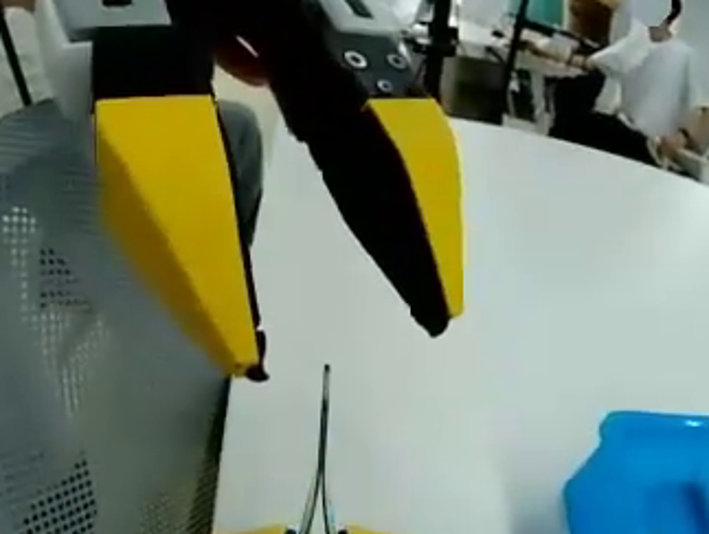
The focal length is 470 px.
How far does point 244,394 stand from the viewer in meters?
0.215

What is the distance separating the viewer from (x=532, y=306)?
0.310 meters

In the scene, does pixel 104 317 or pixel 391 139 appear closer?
pixel 391 139

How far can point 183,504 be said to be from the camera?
0.179 meters

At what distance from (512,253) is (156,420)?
291mm

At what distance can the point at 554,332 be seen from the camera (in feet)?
0.953

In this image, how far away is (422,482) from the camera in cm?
19.2

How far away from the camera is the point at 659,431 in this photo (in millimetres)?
171

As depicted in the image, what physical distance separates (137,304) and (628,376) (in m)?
0.295

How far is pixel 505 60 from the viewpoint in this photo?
1.786 meters

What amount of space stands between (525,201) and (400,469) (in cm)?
33.9

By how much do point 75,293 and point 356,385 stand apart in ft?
0.468

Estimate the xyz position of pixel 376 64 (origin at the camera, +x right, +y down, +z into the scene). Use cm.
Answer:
(0.6, -4.6, 9.9)

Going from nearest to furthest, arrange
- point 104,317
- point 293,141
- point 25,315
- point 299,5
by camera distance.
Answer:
point 299,5 → point 25,315 → point 104,317 → point 293,141

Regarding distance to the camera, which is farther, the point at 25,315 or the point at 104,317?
the point at 104,317

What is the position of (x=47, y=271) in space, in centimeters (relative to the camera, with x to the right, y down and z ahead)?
(-11.4, 0.0, 14.6)

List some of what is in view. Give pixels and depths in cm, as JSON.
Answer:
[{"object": "person", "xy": [657, 71], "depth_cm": 142.3}]

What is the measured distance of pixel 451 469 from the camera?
0.655ft
